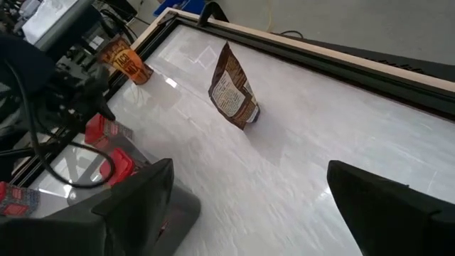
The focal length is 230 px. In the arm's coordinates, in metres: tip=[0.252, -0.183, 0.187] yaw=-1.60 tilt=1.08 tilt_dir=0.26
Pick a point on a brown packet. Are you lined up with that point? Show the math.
Brown packet: pixel (233, 89)
Where the gripper would land if it went straight down: (324, 243)
Error right in the image ≈ -0.066 m
Error up in the image ≈ 0.189 m
Image right, in the arm's axes = (cos(yaw), sin(yaw)) = (cos(-1.60), sin(-1.60)) = (-0.029, -1.000)
Image up, in the arm's axes = (-sin(yaw), cos(yaw)) = (1.000, -0.029)
Move = error right * image right + error up * image up = -0.066 * (-0.029, -1.000) + 0.189 * (1.000, -0.029) = (0.191, 0.061) m
Goal = tip + move = (0.252, -0.183) + (0.191, 0.061) = (0.443, -0.122) m
Distance to move = sqrt(0.191^2 + 0.061^2) = 0.201 m
Lined up (within 0.02 m)? 0.201 >= 0.02, so no
